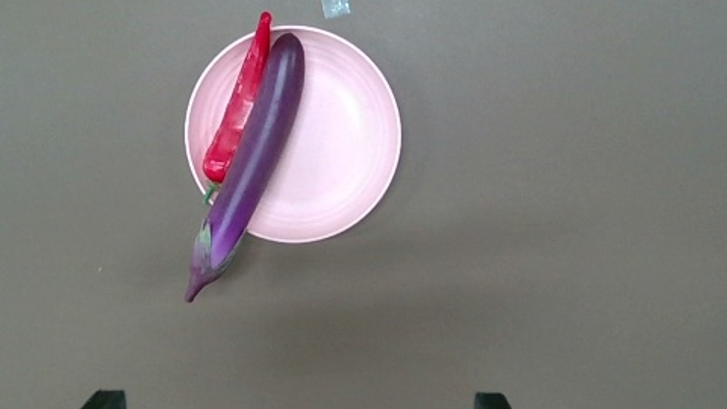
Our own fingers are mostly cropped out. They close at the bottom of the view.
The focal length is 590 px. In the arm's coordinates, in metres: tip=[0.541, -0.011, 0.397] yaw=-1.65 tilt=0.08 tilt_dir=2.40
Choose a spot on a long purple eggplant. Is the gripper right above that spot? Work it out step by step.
Long purple eggplant: at (282, 85)
Where the gripper would land: (349, 187)
Gap right in the image ~ -0.055 m
Gap up in the image ~ 0.094 m
Image right, in the arm's axes = (cos(yaw), sin(yaw)) = (cos(-1.65), sin(-1.65)) = (-0.079, -0.997)
Image up, in the arm's axes = (-sin(yaw), cos(yaw)) = (0.997, -0.079)
Move = gap right * image right + gap up * image up = -0.055 * (-0.079, -0.997) + 0.094 * (0.997, -0.079) = (0.098, 0.047) m
Goal = tip + move = (0.541, -0.011) + (0.098, 0.047) = (0.639, 0.036) m
Distance to move = sqrt(0.098**2 + 0.047**2) = 0.109 m
Lined up (within 0.02 m)? 0.109 >= 0.02, so no
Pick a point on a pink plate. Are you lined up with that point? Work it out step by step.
Pink plate: at (340, 161)
Where the gripper would land: (349, 187)
Gap right in the image ~ -0.008 m
Gap up in the image ~ 0.023 m
Image right, in the arm's axes = (cos(yaw), sin(yaw)) = (cos(-1.65), sin(-1.65)) = (-0.079, -0.997)
Image up, in the arm's axes = (-sin(yaw), cos(yaw)) = (0.997, -0.079)
Move = gap right * image right + gap up * image up = -0.008 * (-0.079, -0.997) + 0.023 * (0.997, -0.079) = (0.024, 0.006) m
Goal = tip + move = (0.541, -0.011) + (0.024, 0.006) = (0.565, -0.005) m
Distance to move = sqrt(0.024**2 + 0.006**2) = 0.025 m
Lined up (within 0.02 m)? 0.025 >= 0.02, so no
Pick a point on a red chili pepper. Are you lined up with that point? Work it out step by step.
Red chili pepper: at (224, 143)
Where the gripper would land: (349, 187)
Gap right in the image ~ -0.111 m
Gap up in the image ~ 0.044 m
Image right, in the arm's axes = (cos(yaw), sin(yaw)) = (cos(-1.65), sin(-1.65)) = (-0.079, -0.997)
Image up, in the arm's axes = (-sin(yaw), cos(yaw)) = (0.997, -0.079)
Move = gap right * image right + gap up * image up = -0.111 * (-0.079, -0.997) + 0.044 * (0.997, -0.079) = (0.053, 0.107) m
Goal = tip + move = (0.541, -0.011) + (0.053, 0.107) = (0.594, 0.096) m
Distance to move = sqrt(0.053**2 + 0.107**2) = 0.119 m
Lined up (within 0.02 m)? 0.119 >= 0.02, so no
